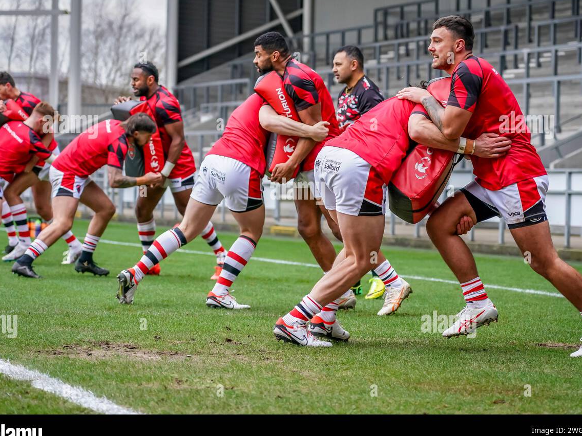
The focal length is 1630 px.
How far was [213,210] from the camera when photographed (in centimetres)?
1407

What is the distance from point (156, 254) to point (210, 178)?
0.77 metres

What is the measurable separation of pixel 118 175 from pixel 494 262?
8.78m

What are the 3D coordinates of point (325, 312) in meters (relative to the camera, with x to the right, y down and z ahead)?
(0.23, 0.64, 11.04)

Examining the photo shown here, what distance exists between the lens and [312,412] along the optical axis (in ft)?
24.0

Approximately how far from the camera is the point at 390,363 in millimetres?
9601

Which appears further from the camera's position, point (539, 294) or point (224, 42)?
point (224, 42)

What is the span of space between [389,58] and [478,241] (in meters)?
27.0

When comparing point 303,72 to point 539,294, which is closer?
point 303,72

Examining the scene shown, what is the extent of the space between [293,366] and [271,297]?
21.4 feet

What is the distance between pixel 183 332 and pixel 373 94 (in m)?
4.53

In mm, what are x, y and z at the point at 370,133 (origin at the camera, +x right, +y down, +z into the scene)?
(503, -539, 10380)

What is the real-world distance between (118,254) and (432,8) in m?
37.4

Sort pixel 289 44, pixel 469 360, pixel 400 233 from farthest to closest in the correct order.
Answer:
1. pixel 289 44
2. pixel 400 233
3. pixel 469 360

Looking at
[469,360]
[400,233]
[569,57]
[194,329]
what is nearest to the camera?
[469,360]

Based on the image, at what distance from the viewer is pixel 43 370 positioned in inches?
345

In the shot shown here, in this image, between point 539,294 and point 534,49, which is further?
point 534,49

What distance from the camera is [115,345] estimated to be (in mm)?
10373

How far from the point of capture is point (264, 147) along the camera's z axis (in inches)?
547

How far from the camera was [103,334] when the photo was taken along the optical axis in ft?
36.2

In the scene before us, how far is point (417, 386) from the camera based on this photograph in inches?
331

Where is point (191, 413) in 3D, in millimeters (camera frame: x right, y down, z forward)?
(-437, 862, 7210)

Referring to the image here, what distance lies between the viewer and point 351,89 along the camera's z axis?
51.1 feet
